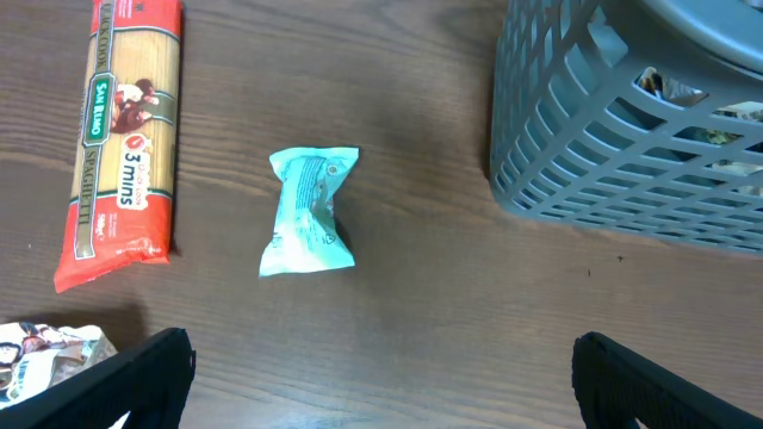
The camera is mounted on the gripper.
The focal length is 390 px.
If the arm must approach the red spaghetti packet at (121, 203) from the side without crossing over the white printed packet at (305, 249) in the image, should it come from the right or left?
left
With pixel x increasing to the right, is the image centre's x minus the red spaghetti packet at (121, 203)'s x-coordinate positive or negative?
positive
